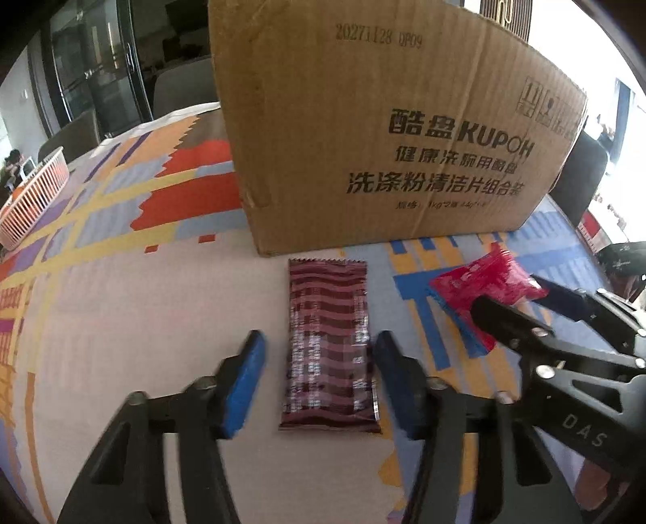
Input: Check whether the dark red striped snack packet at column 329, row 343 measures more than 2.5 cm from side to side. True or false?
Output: true
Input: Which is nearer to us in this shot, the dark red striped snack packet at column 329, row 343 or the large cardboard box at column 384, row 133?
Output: the large cardboard box
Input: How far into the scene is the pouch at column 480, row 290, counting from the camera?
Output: 12.4 cm
